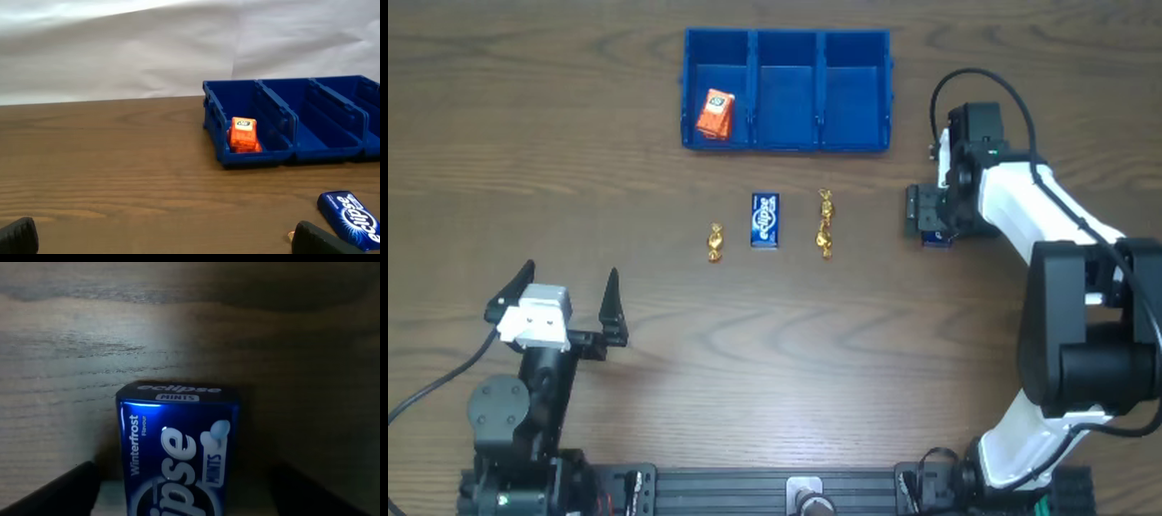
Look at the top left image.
The orange candy box located at (244,133) is roughly 4.0 cm across.
Relative to the camera, the orange candy box located at (244,133) sits at a depth of 38.8 cm.
The straight-line distance between the orange candy box located at (244,133) and the blue tray located at (255,157) is 3.9 cm.
Of the blue tray located at (255,157) and the blue mint box located at (359,223), the one with the larger depth is the blue tray.
